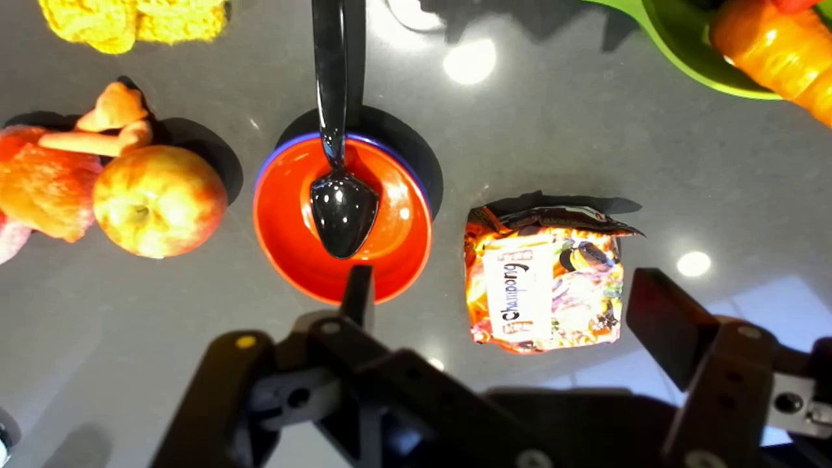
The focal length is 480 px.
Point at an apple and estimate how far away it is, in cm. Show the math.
Position in the image: (160, 197)
Edge pixels: (135, 150), (184, 253)
Apparent size = √((184 − 135)² + (253 − 150)²) = 114 px
Actual size ≈ 8.1 cm
Distance = focal length × actual size ÷ apparent size = 480 × 8.1 ÷ 114 = 34.1 cm
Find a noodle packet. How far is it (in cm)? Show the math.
Position in the image: (544, 270)
Edge pixels: (466, 277), (622, 281)
Apparent size = √((622 − 466)² + (281 − 277)²) = 156 px
Actual size ≈ 12.7 cm
Distance = focal length × actual size ÷ apparent size = 480 × 12.7 ÷ 156 = 39.1 cm
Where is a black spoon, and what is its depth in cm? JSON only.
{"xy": [345, 200], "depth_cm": 36.7}
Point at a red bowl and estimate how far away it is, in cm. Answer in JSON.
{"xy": [394, 251], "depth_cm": 40.4}
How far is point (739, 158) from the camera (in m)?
0.364
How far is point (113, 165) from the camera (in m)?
0.337
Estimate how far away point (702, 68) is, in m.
0.256
